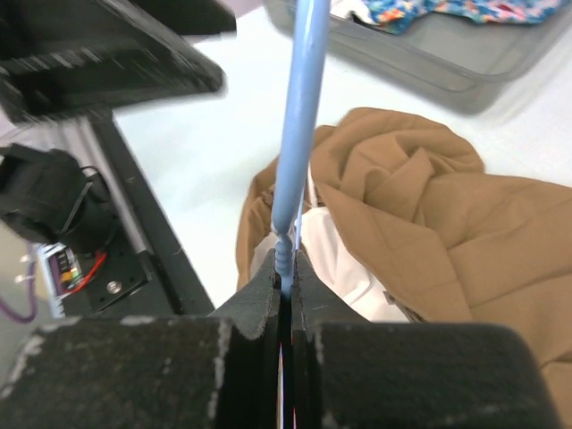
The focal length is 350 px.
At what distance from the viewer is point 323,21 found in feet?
0.200

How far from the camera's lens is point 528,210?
0.346m

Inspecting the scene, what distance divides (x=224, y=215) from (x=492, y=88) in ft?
1.094

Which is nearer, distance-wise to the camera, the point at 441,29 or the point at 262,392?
the point at 262,392

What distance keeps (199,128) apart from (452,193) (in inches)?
14.01

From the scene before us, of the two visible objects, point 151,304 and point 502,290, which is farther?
point 151,304

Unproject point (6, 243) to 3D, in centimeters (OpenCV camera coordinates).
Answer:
(-39.2, 3.7, 47.8)

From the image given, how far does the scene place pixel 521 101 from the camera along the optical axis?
43.0 centimetres

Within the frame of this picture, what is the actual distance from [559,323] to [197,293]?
13.50 inches

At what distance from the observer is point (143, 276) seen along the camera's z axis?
0.408 m

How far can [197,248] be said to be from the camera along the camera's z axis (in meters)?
0.423

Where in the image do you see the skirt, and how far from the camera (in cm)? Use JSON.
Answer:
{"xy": [447, 223], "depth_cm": 34.2}

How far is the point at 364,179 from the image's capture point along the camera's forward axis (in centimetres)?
35.2

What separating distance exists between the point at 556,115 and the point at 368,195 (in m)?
0.261

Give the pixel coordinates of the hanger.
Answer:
(304, 107)

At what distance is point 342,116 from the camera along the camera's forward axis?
0.472m

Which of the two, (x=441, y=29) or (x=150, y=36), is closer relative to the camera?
(x=150, y=36)

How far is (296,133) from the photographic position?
70 millimetres

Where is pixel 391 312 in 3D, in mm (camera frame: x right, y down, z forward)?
(84, 79, 289)
